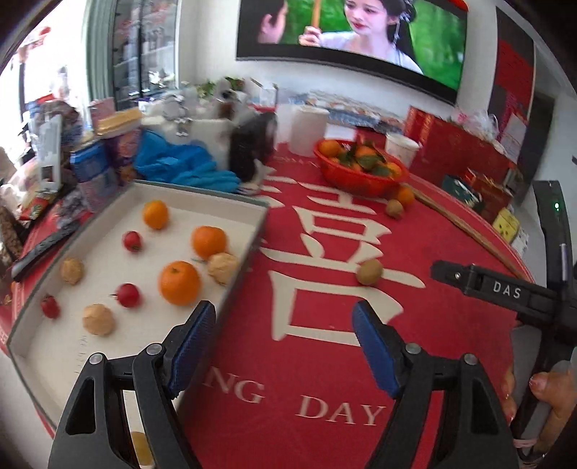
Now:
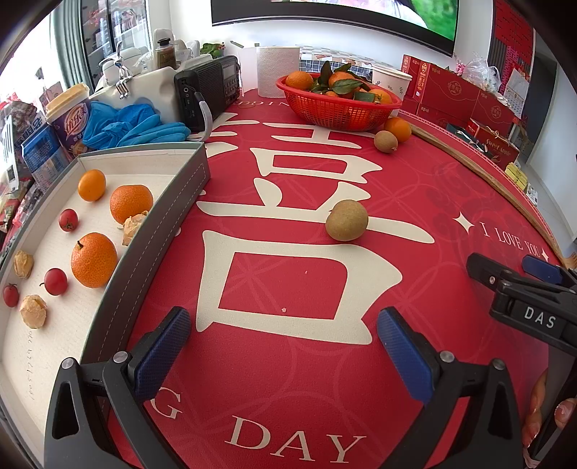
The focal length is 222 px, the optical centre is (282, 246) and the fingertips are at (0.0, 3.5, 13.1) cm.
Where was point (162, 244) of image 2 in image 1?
[241, 279]
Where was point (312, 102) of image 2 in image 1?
[342, 173]
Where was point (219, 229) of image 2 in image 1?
[280, 271]
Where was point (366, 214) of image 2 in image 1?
[383, 269]
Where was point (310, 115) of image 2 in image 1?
[339, 183]
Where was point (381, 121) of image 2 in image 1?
[391, 189]
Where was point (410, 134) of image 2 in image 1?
[413, 200]
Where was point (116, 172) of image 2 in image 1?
[175, 205]
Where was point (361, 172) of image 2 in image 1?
[376, 235]
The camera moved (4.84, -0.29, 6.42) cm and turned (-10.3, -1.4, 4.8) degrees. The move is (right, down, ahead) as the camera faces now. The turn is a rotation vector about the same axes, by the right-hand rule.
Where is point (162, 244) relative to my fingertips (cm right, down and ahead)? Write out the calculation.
Match in image 1: (241, 279)
Lens distortion: too large to triangulate
Depth by eye ~ 13.0 cm
Right of the camera ~ -7.9 cm
Down from the camera ~ -0.1 cm
Offset = (right, down, depth) - fingertips = (-7.9, -0.1, 13.0) - (0.0, 3.5, 13.1) = (-7.9, -3.6, -0.1) cm
Between the fingers? no
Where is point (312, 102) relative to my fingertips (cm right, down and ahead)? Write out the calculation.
Match in image 1: (342, 173)
Lens distortion: significant, but it mostly cancels in the depth
Without the rotation = (342, 173) rotated by (10.3, 1.4, -4.8) degrees = (344, 119)
Disparity in x = 344 - 312 = 32 px
Pixels from centre = 344 - 282 = 62 px
Depth = (focal length * move right - pixels from centre * move ahead) / disparity = (222 * 4.84 - 62 * 6.42) / 32 = (1074.48 - 398.04) / 32 = 676.44 / 32 = 21.1 cm
Right of the camera ~ 3.3 cm
Down from the camera ~ -16.2 cm
Offset = (right, down, depth) - fingertips = (3.3, -16.2, 21.1) - (0.0, 3.5, 13.1) = (3.3, -19.7, 8.0) cm
Between the fingers? no
